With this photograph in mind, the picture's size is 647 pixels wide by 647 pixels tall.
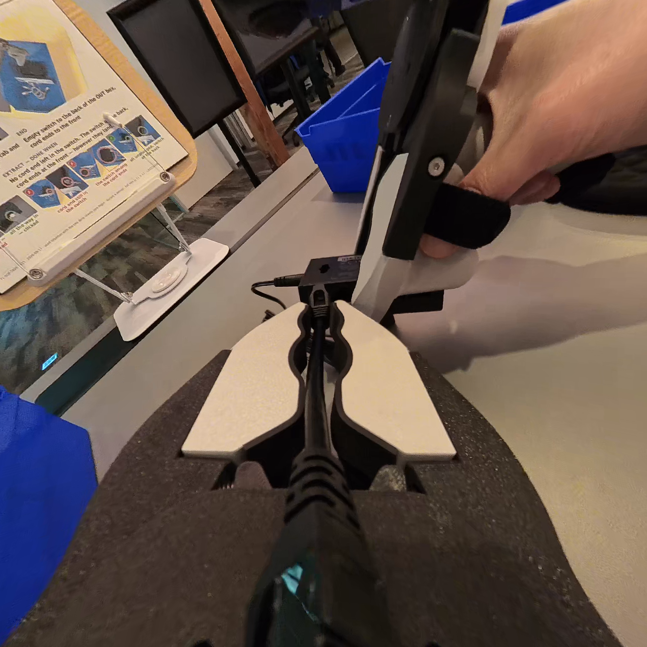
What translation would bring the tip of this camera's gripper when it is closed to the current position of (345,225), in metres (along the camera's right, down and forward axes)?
(0.031, -0.125, 0.224)

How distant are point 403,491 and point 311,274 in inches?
5.33

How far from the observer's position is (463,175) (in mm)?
120

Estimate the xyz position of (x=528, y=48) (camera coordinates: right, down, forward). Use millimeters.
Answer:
(77, -104, 102)

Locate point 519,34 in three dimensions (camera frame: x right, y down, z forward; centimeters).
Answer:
(7.6, -11.2, 10.5)

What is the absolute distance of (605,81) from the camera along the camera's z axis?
0.09m

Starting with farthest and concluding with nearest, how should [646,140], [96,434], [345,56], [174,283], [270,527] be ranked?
[345,56] → [174,283] → [96,434] → [646,140] → [270,527]

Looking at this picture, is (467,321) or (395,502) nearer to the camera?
(395,502)

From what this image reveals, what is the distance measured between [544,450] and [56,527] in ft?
1.06

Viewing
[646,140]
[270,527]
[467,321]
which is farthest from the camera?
[467,321]

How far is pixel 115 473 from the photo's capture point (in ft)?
0.19

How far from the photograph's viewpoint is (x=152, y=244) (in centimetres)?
344.3

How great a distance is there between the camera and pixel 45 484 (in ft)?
0.71

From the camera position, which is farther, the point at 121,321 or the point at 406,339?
the point at 121,321

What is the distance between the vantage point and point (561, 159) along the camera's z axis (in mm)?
105

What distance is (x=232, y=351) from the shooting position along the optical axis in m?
0.09

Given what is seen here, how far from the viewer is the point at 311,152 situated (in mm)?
395

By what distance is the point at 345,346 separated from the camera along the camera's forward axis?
98mm

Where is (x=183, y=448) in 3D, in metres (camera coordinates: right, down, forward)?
(-0.033, 0.029, 0.064)

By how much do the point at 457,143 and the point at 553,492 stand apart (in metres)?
0.17

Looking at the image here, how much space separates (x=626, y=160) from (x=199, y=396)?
1.111 ft

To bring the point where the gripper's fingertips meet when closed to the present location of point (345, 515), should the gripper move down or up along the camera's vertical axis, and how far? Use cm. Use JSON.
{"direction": "down", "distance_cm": 4.3}

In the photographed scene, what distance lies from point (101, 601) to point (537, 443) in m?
0.19

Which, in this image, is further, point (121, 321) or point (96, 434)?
point (121, 321)

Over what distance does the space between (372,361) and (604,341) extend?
170mm

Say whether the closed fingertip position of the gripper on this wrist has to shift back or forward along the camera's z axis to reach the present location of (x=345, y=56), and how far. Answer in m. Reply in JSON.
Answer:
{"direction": "forward", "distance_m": 4.790}

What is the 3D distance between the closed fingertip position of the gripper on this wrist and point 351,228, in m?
0.24
